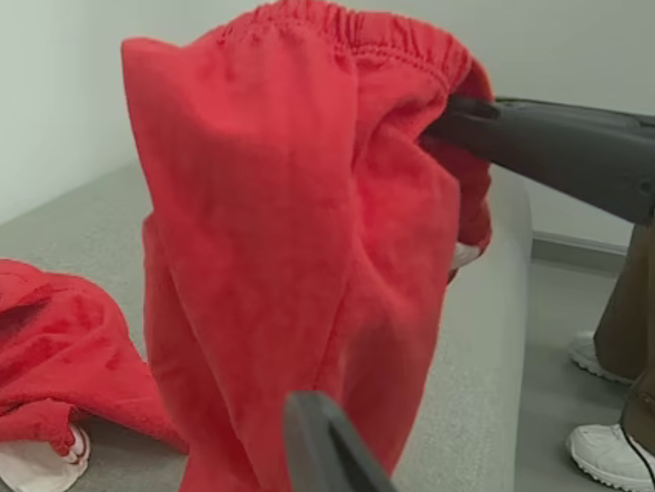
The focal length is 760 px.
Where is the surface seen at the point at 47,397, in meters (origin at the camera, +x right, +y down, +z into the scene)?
(-0.152, 0.081, 0.392)

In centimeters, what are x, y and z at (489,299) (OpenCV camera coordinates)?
(15.0, 5.4, 77.6)

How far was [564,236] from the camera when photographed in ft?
6.256

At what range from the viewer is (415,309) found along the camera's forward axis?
0.782 ft

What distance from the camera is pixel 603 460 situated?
1169 mm

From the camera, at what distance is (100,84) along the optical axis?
1.072 meters

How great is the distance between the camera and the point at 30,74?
2.898ft

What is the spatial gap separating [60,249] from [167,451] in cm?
33.1

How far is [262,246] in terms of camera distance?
21.7cm

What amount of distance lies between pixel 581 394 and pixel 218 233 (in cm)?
128.5

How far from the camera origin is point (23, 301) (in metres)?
0.435

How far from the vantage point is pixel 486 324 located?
0.720 meters

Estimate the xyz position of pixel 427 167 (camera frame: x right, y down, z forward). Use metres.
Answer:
(0.029, -0.023, 0.251)

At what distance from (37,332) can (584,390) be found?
1.162 meters

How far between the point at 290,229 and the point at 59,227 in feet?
1.928

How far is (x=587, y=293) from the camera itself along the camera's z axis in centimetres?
184.5
